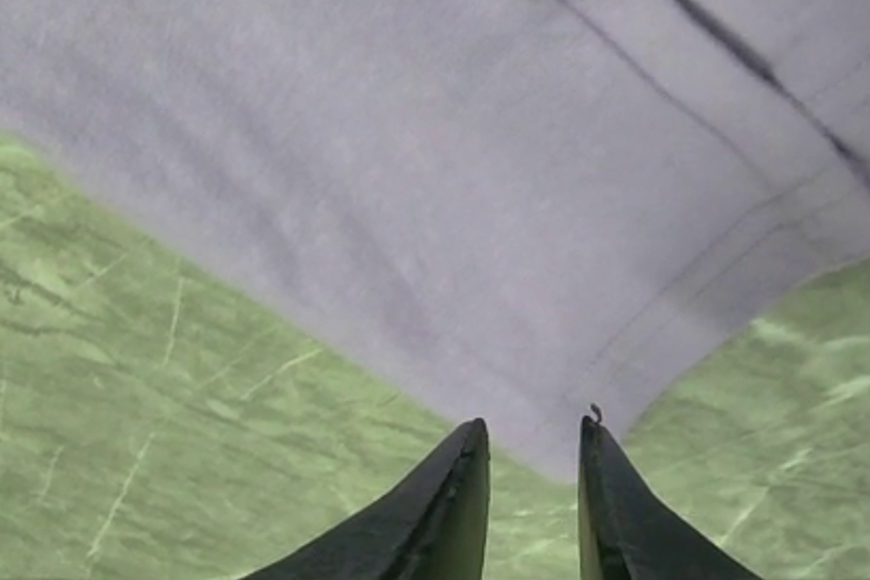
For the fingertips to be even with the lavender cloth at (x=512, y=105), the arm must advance 7 centimetres.
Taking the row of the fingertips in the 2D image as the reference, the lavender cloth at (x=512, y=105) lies above it.
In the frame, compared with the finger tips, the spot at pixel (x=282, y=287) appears higher.
